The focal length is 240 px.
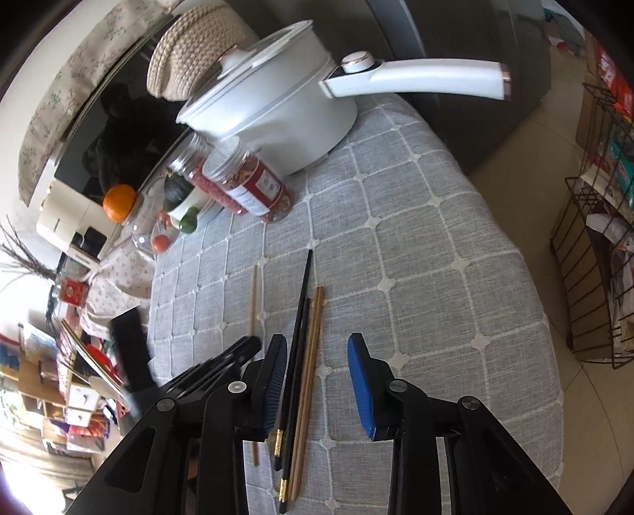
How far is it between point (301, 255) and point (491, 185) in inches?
21.08

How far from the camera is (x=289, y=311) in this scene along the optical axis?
0.262m

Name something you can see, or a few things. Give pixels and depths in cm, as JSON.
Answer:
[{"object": "black chopsticks", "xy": [293, 355], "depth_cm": 23.7}]

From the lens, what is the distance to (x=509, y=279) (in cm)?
16.1

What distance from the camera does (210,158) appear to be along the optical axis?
243 millimetres

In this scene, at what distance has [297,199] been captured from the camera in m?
0.314

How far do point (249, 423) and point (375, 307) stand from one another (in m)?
0.169

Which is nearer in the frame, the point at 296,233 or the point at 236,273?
the point at 296,233

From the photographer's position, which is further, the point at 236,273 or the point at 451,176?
the point at 236,273

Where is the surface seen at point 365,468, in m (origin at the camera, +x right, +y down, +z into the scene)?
(0.040, 0.167, 0.164)

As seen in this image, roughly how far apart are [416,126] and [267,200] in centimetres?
22.0

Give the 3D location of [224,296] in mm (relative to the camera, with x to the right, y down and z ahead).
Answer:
(-132, 24, 322)

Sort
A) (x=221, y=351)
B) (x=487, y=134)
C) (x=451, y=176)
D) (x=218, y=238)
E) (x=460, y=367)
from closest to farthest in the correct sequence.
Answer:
(x=460, y=367) → (x=451, y=176) → (x=221, y=351) → (x=218, y=238) → (x=487, y=134)

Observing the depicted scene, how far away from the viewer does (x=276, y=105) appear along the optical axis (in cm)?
22.2

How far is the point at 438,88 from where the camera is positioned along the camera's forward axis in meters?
0.164

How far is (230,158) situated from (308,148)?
0.370 ft

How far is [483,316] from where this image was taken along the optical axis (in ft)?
0.540

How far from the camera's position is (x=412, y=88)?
0.589 feet
